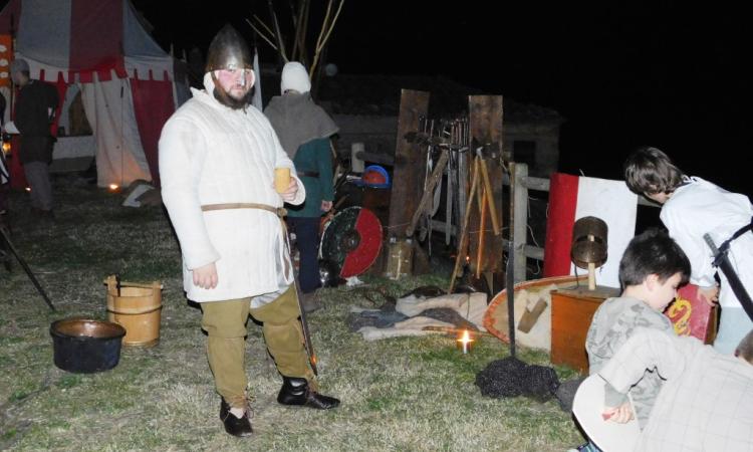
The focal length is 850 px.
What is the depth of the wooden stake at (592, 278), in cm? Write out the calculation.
Edge pixels: (591, 262), (592, 290)
Physical size ≈ 17.2 cm
Apparent size = √((592 - 591)² + (290 - 262)²) = 28 px
Depth = focal length × physical size / apparent size = 850 × 17.2 / 28 = 522.1 cm
